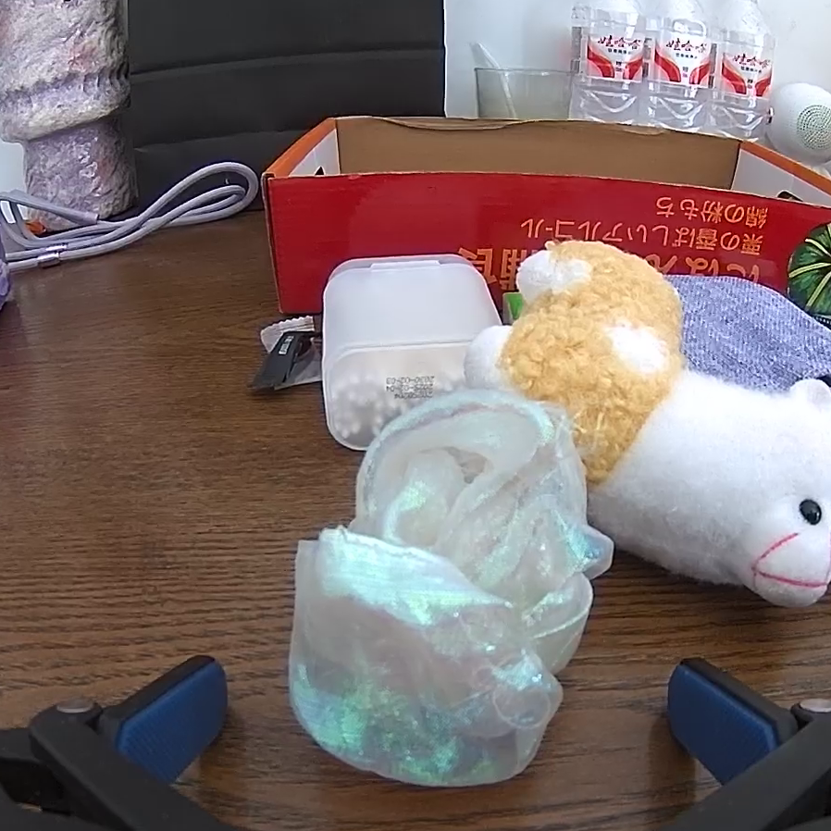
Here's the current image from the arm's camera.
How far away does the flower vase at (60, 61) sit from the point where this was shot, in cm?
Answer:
In this image, the depth of the flower vase at (60, 61) is roughly 40.5 cm.
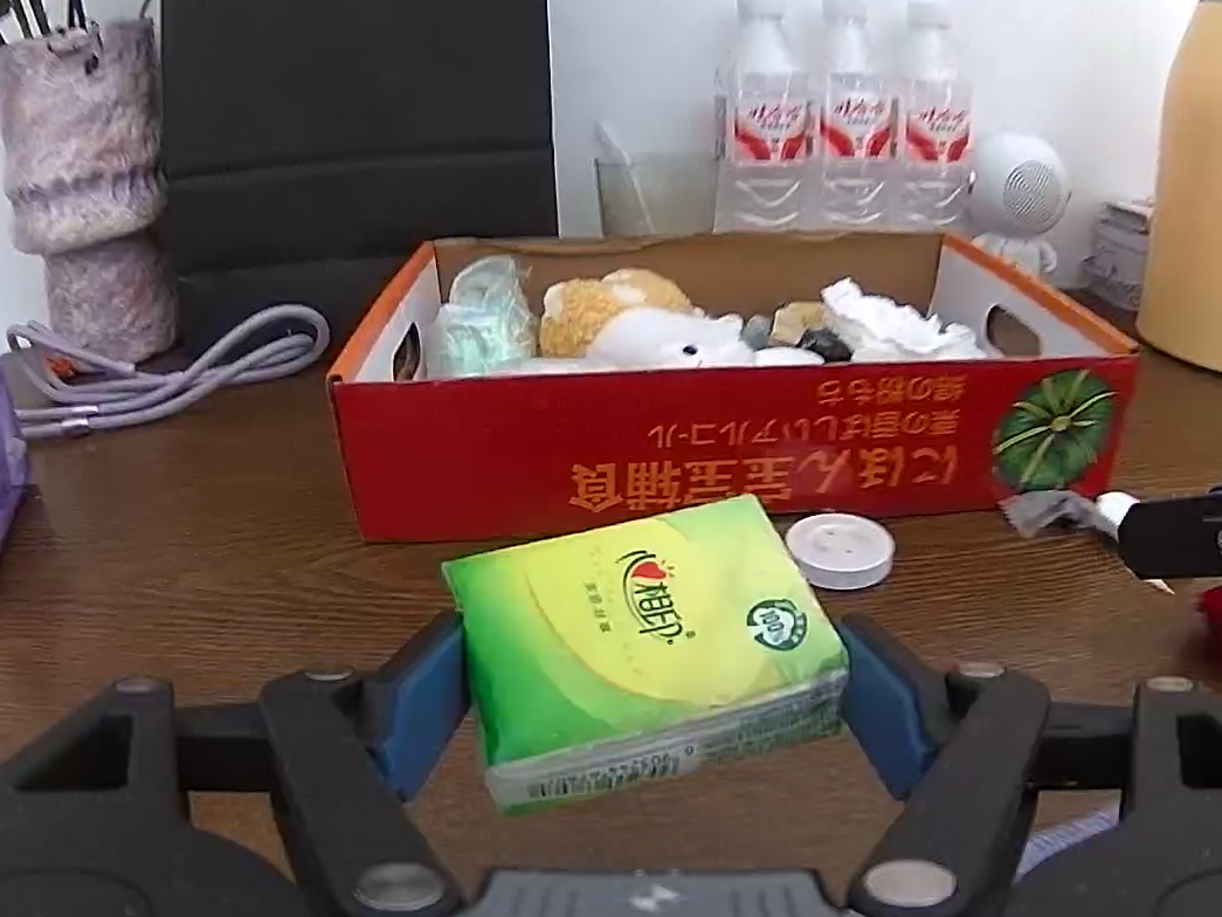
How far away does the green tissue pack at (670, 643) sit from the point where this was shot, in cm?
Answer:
In this image, the depth of the green tissue pack at (670, 643) is roughly 14.0 cm.
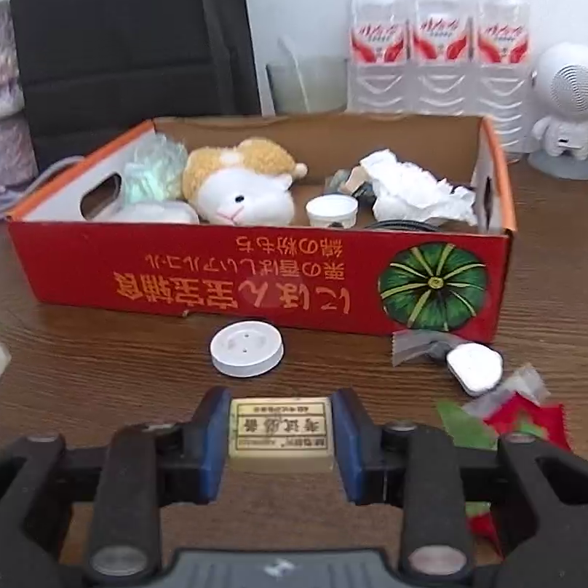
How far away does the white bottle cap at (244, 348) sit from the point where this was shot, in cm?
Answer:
In this image, the depth of the white bottle cap at (244, 348) is roughly 29.6 cm.
